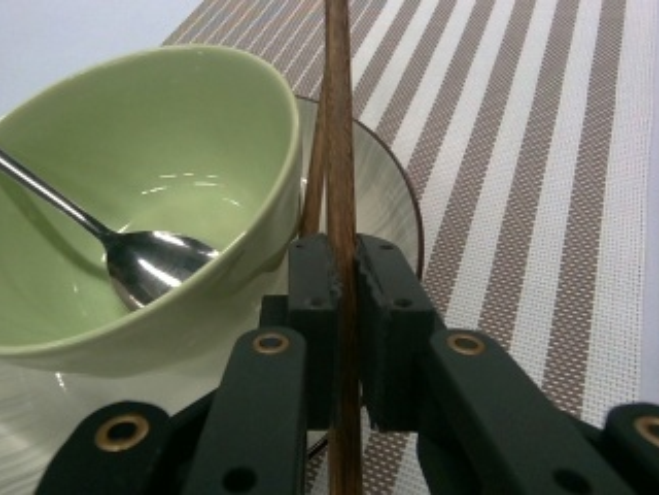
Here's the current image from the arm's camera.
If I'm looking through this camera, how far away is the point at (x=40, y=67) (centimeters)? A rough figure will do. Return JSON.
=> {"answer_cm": 33}
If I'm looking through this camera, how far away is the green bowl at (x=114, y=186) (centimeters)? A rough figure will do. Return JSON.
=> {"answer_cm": 18}
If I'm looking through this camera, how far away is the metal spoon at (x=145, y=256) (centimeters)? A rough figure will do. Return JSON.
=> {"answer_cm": 15}
